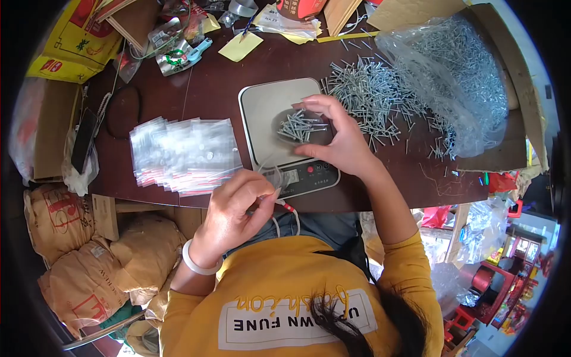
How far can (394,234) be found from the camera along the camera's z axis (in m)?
0.28

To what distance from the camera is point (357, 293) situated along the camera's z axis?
199 millimetres

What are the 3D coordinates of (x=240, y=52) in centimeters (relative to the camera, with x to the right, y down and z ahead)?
(-9.3, -25.7, 30.3)

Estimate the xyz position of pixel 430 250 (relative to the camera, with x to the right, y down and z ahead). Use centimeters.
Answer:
(97.6, 49.1, 86.4)

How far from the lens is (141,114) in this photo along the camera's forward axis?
28.3cm

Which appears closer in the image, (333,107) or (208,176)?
(333,107)

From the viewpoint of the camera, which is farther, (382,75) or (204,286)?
(382,75)

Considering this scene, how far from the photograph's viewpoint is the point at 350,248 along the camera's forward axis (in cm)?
40.0

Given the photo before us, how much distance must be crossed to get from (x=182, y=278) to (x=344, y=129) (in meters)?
0.35

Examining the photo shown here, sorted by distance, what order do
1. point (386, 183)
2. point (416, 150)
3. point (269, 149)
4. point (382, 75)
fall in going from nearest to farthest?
1. point (386, 183)
2. point (269, 149)
3. point (382, 75)
4. point (416, 150)

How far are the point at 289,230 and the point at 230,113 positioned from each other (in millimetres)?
256

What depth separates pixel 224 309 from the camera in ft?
0.59

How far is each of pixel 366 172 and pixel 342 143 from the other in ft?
0.18

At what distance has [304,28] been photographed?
30.5 centimetres

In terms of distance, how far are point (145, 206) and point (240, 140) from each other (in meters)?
0.65

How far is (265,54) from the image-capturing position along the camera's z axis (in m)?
0.31

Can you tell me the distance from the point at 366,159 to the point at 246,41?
1.091 ft

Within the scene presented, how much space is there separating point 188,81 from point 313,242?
0.42m

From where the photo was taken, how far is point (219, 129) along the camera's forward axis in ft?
1.02

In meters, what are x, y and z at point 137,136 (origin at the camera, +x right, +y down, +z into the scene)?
(-0.306, -0.086, 0.280)

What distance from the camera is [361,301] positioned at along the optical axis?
188mm

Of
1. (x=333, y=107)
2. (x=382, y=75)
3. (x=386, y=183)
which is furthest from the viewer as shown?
(x=382, y=75)

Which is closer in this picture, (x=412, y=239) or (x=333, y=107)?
(x=333, y=107)
